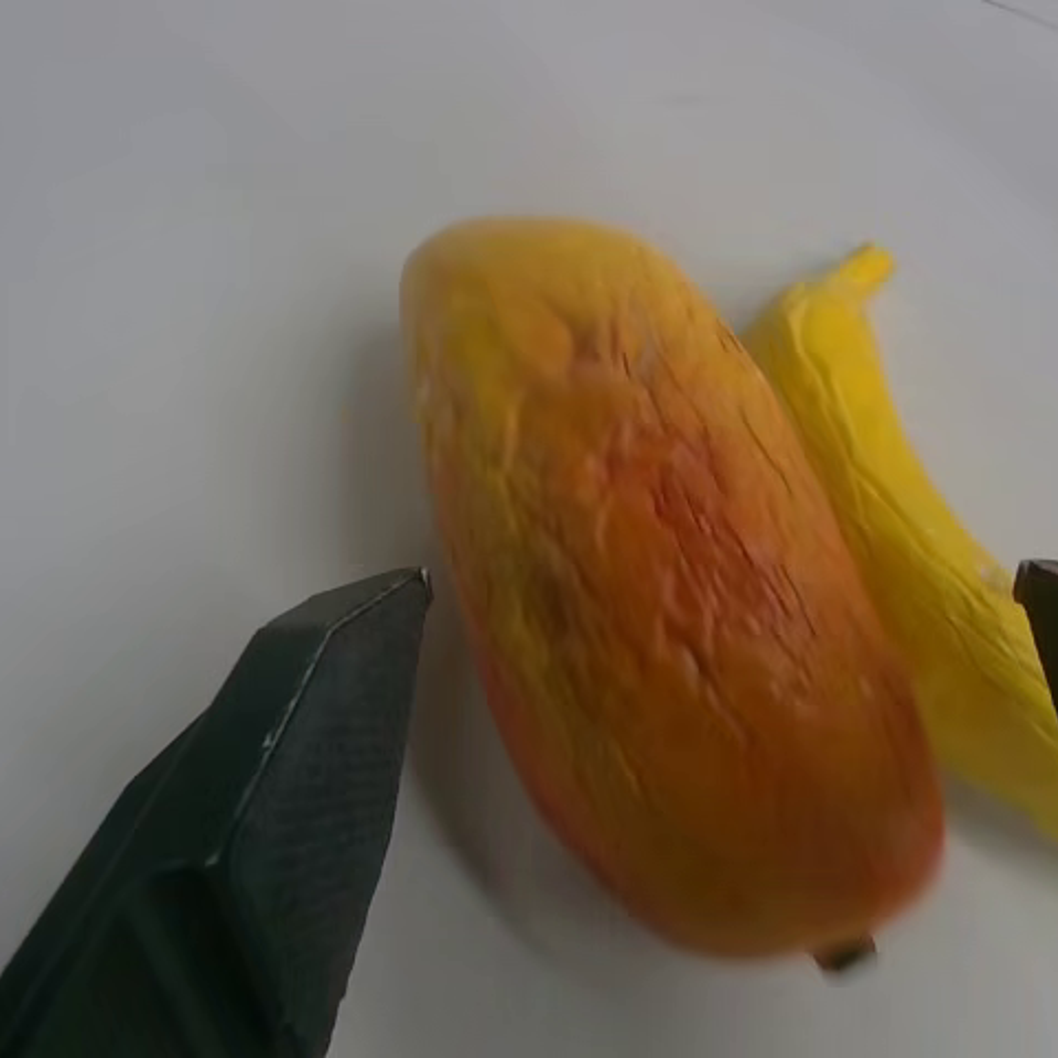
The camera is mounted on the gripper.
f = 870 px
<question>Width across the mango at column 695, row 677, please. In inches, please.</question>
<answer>Approx. 1.8 in.</answer>
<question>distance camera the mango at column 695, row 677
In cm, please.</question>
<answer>Approx. 8.7 cm.</answer>
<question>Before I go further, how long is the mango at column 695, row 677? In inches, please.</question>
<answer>Approx. 3.9 in.</answer>
